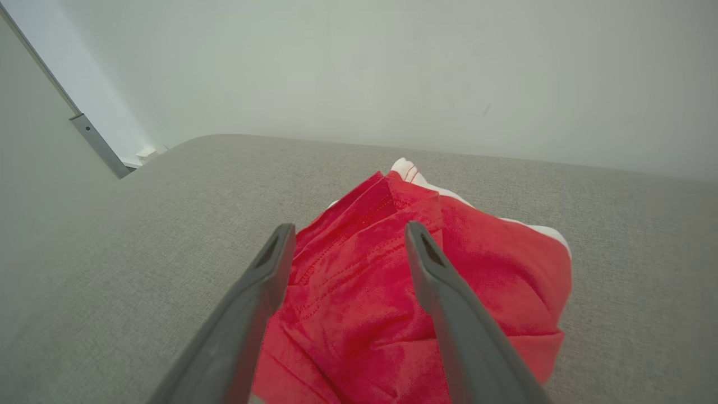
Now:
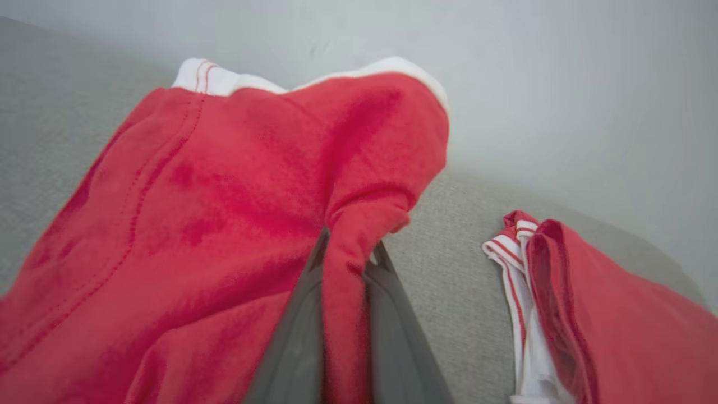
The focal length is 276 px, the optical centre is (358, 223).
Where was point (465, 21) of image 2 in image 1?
[645, 53]
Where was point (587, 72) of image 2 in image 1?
out of view
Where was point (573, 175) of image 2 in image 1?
out of view
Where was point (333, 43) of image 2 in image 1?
[512, 100]
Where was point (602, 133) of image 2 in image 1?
out of view
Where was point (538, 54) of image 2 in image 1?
out of view
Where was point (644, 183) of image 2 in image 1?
out of view
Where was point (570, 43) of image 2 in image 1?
out of view
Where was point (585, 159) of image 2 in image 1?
out of view
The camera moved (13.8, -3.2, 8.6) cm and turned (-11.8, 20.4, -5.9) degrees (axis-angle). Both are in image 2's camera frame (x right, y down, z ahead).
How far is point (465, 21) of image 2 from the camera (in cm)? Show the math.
In image 1: (645, 53)
Lens distortion: too large to triangulate
Depth ≈ 29.2 cm
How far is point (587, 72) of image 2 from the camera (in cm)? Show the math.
In image 1: out of view, so can't triangulate
Depth ≈ 29.2 cm
